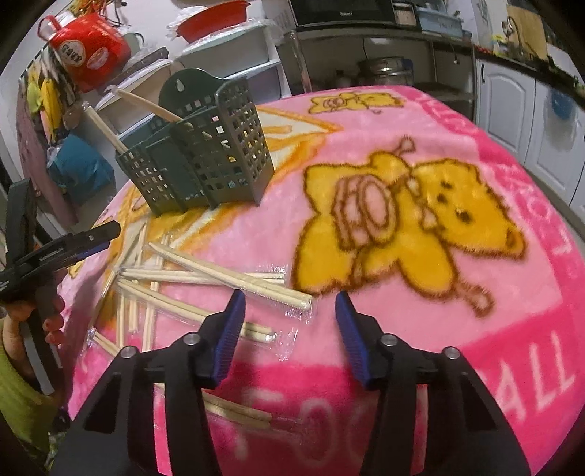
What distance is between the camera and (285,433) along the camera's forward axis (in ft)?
0.282

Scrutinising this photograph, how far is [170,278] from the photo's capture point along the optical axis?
0.581ft

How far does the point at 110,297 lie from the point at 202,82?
0.879 ft

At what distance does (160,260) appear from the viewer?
0.672ft

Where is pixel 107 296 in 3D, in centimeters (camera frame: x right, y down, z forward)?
(-21.8, 6.6, 19.5)

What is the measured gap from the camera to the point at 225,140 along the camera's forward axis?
17.7 centimetres

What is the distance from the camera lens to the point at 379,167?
21.7cm

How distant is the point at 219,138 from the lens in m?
0.175

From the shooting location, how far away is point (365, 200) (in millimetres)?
189

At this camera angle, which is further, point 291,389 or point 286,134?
point 286,134

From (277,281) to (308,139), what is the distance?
0.213 meters

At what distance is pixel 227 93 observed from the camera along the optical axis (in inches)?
6.26

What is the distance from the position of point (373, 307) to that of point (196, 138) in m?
0.198

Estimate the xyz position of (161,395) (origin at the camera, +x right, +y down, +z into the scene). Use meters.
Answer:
(-0.090, 0.108, 0.110)

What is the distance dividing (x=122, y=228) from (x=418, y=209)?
41.1cm

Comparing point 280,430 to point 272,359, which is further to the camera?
point 272,359
